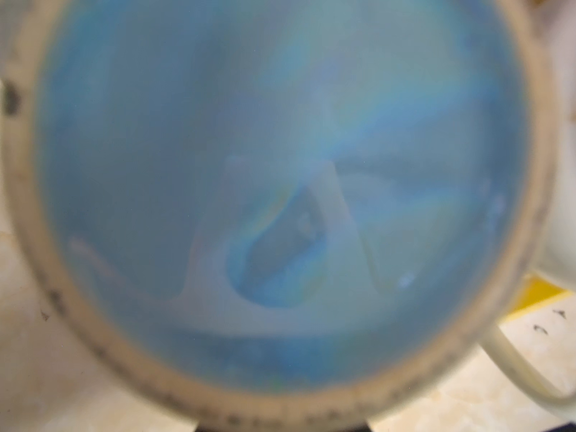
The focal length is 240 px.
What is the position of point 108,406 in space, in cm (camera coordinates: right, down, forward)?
(-11.9, 11.7, 16.1)

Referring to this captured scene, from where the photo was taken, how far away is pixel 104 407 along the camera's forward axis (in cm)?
16.1

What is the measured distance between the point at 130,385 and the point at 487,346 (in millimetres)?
223

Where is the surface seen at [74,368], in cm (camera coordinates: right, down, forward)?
(-14.3, 9.5, 16.1)

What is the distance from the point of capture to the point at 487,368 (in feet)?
0.49

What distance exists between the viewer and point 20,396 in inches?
6.43

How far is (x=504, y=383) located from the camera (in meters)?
0.15

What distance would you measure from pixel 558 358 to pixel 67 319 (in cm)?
30.1

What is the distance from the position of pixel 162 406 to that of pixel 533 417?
0.698 ft

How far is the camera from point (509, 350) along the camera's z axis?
5.89 inches

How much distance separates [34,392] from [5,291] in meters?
0.07

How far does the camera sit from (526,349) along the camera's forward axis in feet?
0.49

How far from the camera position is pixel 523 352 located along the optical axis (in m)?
0.15

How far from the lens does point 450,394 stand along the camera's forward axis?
0.498 feet

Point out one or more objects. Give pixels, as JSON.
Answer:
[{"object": "blue mug", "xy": [278, 209]}]
